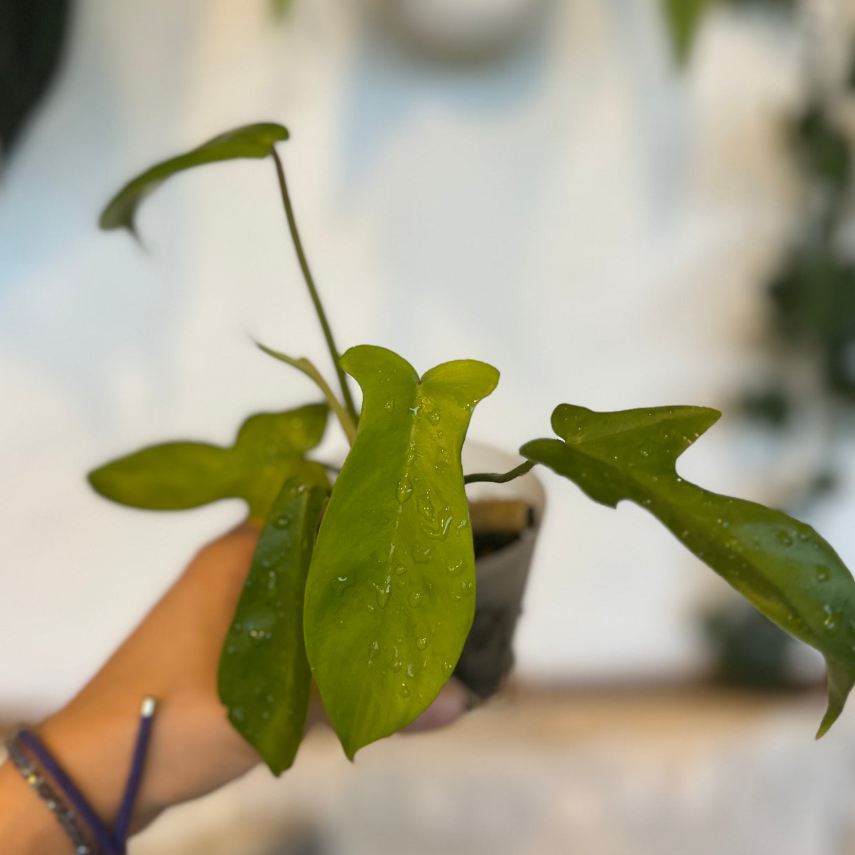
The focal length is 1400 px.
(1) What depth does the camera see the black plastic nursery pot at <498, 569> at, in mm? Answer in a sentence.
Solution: From the lens, the black plastic nursery pot at <498, 569> is about 466 mm away.
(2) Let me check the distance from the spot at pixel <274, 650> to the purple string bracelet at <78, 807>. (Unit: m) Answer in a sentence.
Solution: Taking depth into account, the spot at pixel <274, 650> and the purple string bracelet at <78, 807> are 0.113 m apart.
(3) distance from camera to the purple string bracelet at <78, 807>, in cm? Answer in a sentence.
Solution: In this image, the depth of the purple string bracelet at <78, 807> is roughly 48.0 cm.
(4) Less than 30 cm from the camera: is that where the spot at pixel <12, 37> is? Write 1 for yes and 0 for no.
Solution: 0
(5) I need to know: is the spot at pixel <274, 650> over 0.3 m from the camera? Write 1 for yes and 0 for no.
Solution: 1
